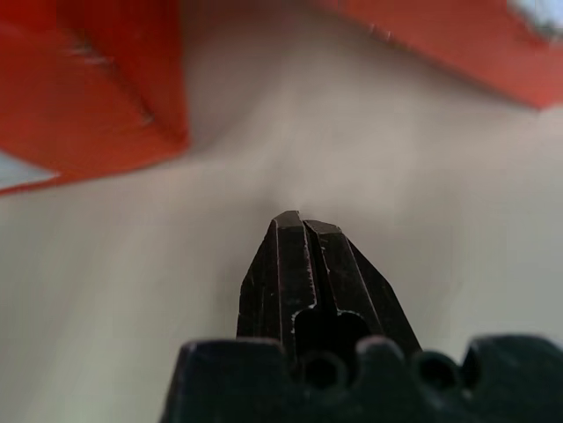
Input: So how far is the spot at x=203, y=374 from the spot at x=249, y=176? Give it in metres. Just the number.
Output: 0.070
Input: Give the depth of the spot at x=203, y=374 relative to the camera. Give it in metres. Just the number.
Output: 0.053
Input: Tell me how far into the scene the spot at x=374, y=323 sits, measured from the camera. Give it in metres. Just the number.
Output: 0.061
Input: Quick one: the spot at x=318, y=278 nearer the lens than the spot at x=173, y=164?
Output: Yes.
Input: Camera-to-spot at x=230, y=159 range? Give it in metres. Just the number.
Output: 0.115
